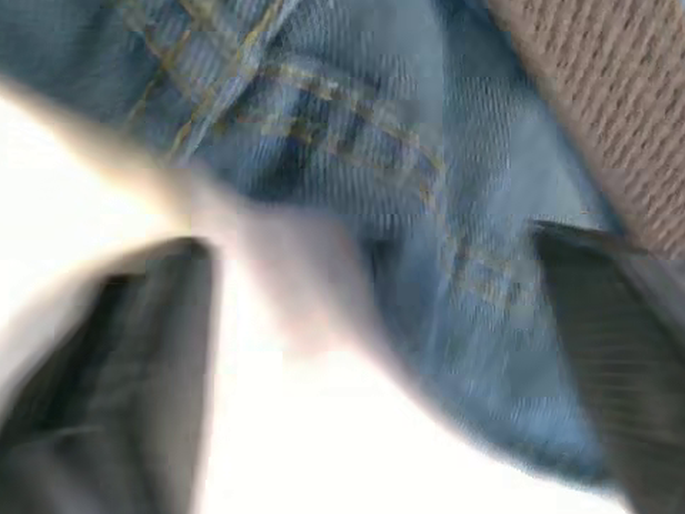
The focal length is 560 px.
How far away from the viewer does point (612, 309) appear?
7.7 cm

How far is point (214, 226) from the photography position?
9.6cm

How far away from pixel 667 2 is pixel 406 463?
0.117m

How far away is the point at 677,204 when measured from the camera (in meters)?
0.153

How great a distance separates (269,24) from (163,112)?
0.85 inches

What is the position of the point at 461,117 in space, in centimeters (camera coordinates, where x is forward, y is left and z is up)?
(11.7, -2.5, 2.9)

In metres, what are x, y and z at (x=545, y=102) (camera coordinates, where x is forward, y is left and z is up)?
(0.130, -0.048, 0.036)

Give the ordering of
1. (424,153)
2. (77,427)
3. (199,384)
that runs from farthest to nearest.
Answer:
(424,153) > (199,384) > (77,427)

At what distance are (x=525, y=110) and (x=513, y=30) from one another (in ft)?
0.060

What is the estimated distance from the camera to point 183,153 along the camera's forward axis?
9.2 cm

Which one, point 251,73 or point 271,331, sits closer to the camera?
point 251,73

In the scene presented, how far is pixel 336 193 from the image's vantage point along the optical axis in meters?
0.095

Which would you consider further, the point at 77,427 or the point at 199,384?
the point at 199,384

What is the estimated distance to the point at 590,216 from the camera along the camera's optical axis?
0.493 feet

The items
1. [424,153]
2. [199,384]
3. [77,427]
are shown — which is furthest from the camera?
[424,153]

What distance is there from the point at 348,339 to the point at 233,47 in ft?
0.223

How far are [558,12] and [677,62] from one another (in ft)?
0.092

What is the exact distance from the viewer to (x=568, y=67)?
0.124 meters

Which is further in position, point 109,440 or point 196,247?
point 196,247

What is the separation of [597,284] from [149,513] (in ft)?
0.216

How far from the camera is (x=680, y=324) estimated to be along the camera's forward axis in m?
0.067

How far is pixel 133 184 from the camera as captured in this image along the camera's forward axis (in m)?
0.091

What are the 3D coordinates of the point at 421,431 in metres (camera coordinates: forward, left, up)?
(0.137, -0.019, -0.042)
